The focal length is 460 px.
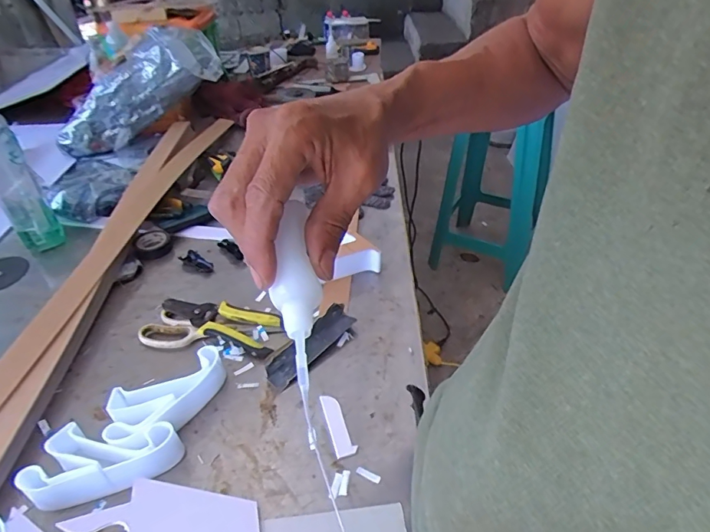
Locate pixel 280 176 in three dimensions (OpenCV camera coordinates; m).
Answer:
(-0.038, -0.045, 0.232)

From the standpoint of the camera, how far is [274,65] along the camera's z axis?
1392 mm

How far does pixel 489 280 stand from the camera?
1742 mm

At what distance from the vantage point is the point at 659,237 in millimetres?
178

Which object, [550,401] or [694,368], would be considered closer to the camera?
[694,368]

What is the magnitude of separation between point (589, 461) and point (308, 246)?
171 mm

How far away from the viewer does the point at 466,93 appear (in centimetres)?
35.5

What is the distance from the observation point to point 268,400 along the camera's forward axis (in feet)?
1.724

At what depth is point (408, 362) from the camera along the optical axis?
56.4 centimetres

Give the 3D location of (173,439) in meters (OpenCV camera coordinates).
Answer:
(-0.182, 0.174, 0.459)

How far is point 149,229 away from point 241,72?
2.972ft

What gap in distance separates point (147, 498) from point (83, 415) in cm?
16.6

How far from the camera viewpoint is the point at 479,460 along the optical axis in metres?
0.239

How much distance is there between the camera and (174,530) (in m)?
0.406

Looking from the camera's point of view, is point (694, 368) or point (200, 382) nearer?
point (694, 368)

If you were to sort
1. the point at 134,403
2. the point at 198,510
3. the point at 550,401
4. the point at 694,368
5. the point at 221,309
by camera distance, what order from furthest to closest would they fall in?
1. the point at 221,309
2. the point at 134,403
3. the point at 198,510
4. the point at 550,401
5. the point at 694,368

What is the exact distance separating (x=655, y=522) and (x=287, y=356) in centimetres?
41.9

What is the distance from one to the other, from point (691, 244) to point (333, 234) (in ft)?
0.541

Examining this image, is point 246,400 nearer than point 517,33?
No

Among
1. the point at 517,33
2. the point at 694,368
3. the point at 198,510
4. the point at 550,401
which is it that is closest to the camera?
the point at 694,368

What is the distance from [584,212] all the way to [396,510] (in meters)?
0.333

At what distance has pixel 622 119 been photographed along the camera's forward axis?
19.9cm

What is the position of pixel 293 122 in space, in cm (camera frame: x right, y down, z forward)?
(-3.2, -7.4, 23.5)
